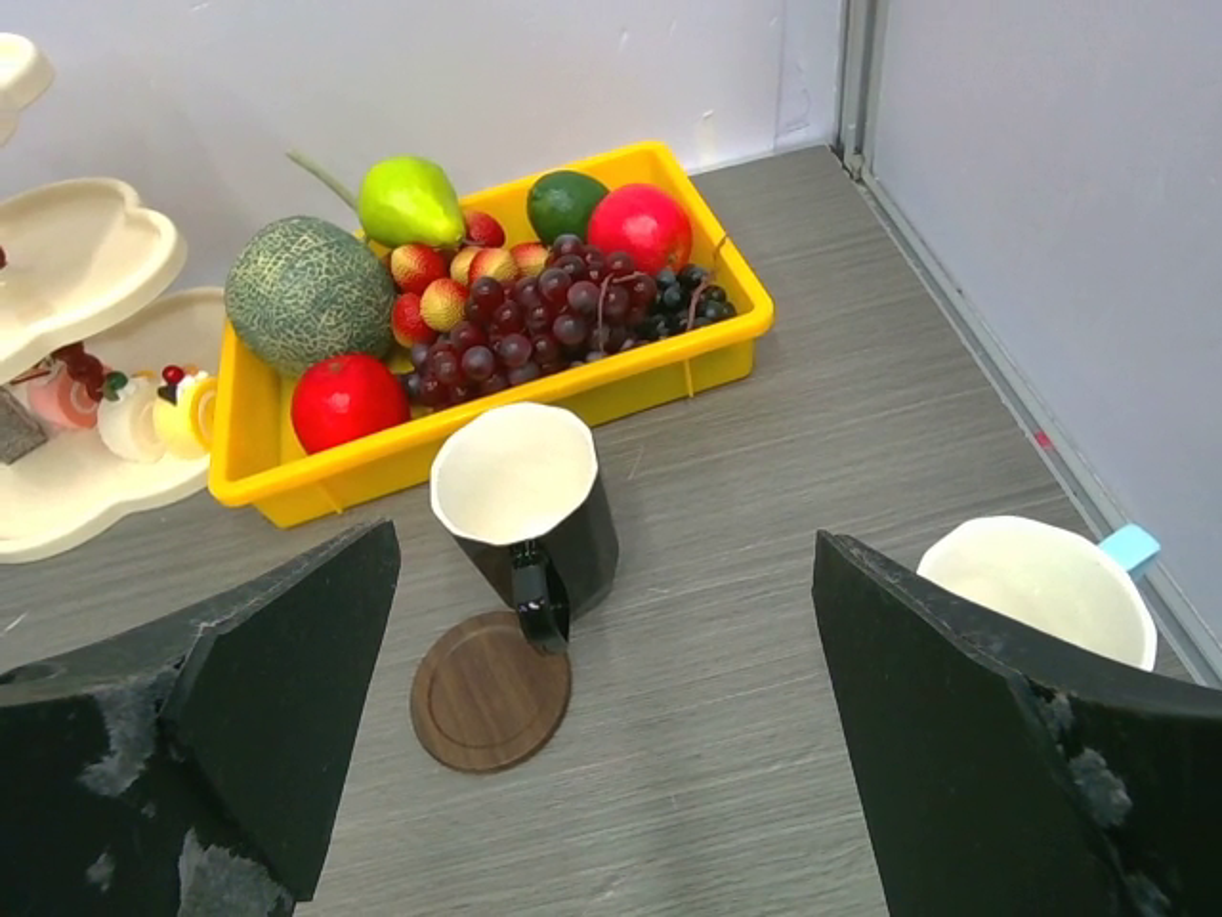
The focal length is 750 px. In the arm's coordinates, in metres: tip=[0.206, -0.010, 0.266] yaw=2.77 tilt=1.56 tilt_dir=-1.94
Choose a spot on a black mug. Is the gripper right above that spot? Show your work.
Black mug: at (516, 482)
Spot straight below the gripper: (714, 842)
Offset right in the image: about -0.079 m
Offset up in the image: about 0.150 m
Image right, in the arm's axes = (cos(yaw), sin(yaw)) = (cos(2.77), sin(2.77)) = (-0.932, 0.363)
Image up, in the arm's axes = (-sin(yaw), cos(yaw)) = (-0.363, -0.932)
Move = offset right * image right + offset up * image up = -0.079 * (-0.932, 0.363) + 0.150 * (-0.363, -0.932) = (0.019, -0.168) m
Target = tip + move = (0.206, -0.010) + (0.019, -0.168) = (0.225, -0.178) m
Distance to move = sqrt(0.019^2 + (-0.168)^2) = 0.169 m
Lined up (within 0.02 m)? 0.169 >= 0.02, so no
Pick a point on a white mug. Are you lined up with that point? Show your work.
White mug: at (1033, 572)
Spot straight below the gripper: (714, 842)
Offset right in the image: about 0.144 m
Offset up in the image: about 0.076 m
Image right, in the arm's axes = (cos(yaw), sin(yaw)) = (cos(2.77), sin(2.77)) = (-0.932, 0.363)
Image up, in the arm's axes = (-sin(yaw), cos(yaw)) = (-0.363, -0.932)
Move = offset right * image right + offset up * image up = 0.144 * (-0.932, 0.363) + 0.076 * (-0.363, -0.932) = (-0.162, -0.019) m
Target = tip + move = (0.206, -0.010) + (-0.162, -0.019) = (0.044, -0.029) m
Distance to move = sqrt((-0.162)^2 + (-0.019)^2) = 0.163 m
Lined up (within 0.02 m)? 0.163 >= 0.02, so no
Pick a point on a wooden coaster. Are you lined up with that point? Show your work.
Wooden coaster: at (489, 696)
Spot straight below the gripper: (714, 842)
Offset right in the image: about -0.114 m
Offset up in the image: about 0.075 m
Image right, in the arm's axes = (cos(yaw), sin(yaw)) = (cos(2.77), sin(2.77)) = (-0.932, 0.363)
Image up, in the arm's axes = (-sin(yaw), cos(yaw)) = (-0.363, -0.932)
Move = offset right * image right + offset up * image up = -0.114 * (-0.932, 0.363) + 0.075 * (-0.363, -0.932) = (0.079, -0.111) m
Target = tip + move = (0.206, -0.010) + (0.079, -0.111) = (0.285, -0.121) m
Distance to move = sqrt(0.079^2 + (-0.111)^2) = 0.136 m
Lined up (within 0.02 m)? 0.136 >= 0.02, so no
